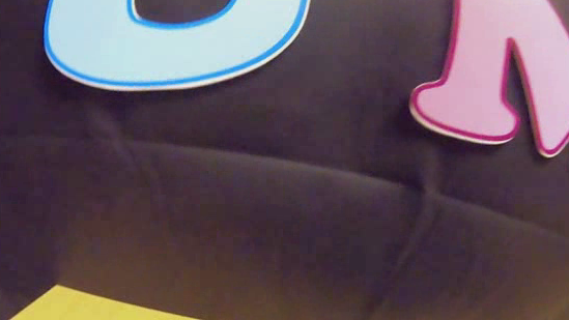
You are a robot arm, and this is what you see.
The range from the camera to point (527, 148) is 0.27 m.
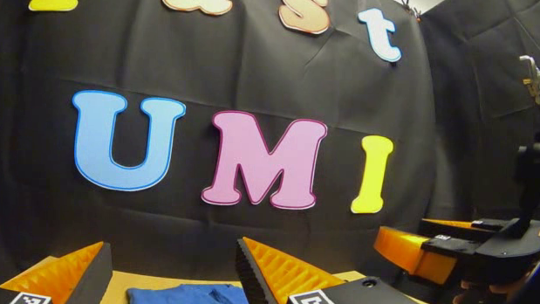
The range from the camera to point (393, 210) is 0.96 m.
